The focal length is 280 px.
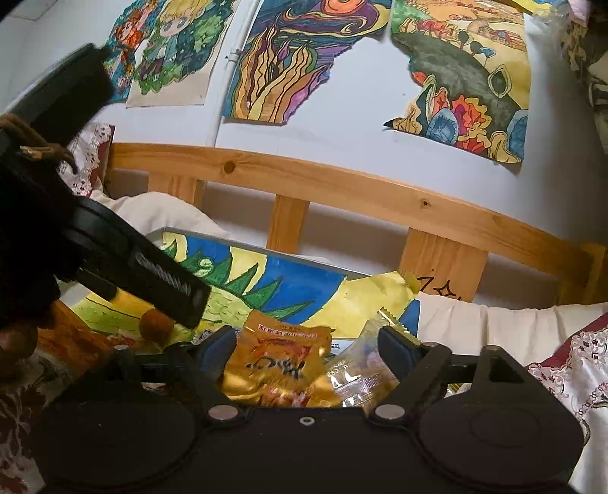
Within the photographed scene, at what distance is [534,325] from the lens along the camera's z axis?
23.3cm

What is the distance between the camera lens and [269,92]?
1.414 feet

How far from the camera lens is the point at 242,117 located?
1.483 ft

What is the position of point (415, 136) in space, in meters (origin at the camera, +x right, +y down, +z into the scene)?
(0.169, -0.196, 0.389)

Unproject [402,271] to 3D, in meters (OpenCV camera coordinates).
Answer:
(0.129, 0.013, 0.369)

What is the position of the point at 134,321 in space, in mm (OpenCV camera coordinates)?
(-176, 60, 246)

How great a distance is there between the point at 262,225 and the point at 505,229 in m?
0.36

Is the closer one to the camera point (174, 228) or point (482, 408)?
point (482, 408)

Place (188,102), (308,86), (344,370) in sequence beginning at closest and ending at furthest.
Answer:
(344,370)
(308,86)
(188,102)

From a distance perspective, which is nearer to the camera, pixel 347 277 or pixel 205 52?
pixel 347 277

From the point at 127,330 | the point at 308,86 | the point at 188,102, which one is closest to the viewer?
the point at 127,330

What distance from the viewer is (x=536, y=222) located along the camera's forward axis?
0.35 meters

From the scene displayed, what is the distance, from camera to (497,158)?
356 millimetres

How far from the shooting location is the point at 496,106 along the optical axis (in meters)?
0.34

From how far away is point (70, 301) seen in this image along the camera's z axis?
0.24 m

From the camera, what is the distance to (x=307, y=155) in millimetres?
441

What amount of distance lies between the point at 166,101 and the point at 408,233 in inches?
21.63

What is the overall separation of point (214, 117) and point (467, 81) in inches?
17.92

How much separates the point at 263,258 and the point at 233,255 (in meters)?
0.04

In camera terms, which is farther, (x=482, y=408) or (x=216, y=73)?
(x=216, y=73)

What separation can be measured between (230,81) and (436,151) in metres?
0.39

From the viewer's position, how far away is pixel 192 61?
451 mm

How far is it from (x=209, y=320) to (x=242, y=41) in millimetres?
510
